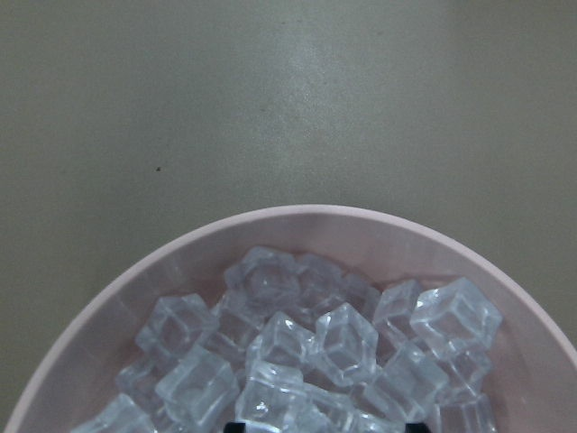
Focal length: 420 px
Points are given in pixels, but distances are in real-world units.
Question: If I drew a straight line from the point at [229, 131] to the point at [136, 278], how long would it be? Roughly is fine.
Answer: They're about 6 inches apart.

Question: Please verify whether the lens is less than 20 inches from the point at [229, 131].
Answer: yep

Question: In this picture, how far from the camera is the point at [531, 322]? Roughly is fine.
Answer: The point at [531, 322] sits about 6 inches away.

